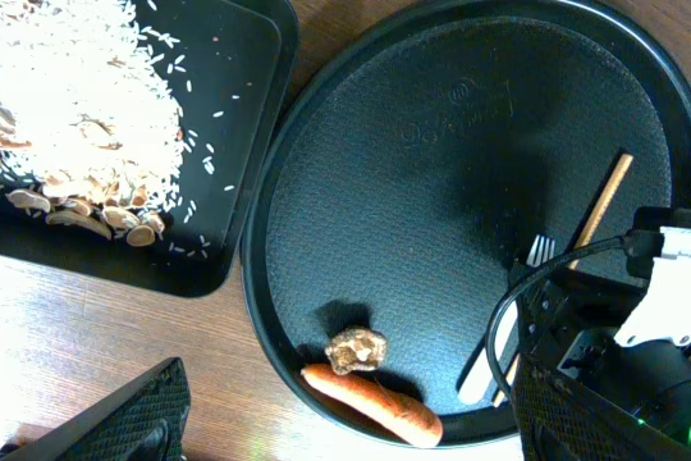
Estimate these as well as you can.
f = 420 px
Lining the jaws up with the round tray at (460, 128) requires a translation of 7.5 centimeters to the right and 0.8 centimeters up.
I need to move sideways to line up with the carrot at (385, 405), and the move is 2.6 centimeters to the right.
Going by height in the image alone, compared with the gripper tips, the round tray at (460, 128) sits higher.
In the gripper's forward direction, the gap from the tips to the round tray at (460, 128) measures 22.5 centimeters.
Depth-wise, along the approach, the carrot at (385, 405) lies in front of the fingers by 16.6 centimeters.
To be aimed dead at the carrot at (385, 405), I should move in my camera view down.
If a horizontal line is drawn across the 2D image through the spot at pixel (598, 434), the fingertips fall above it.
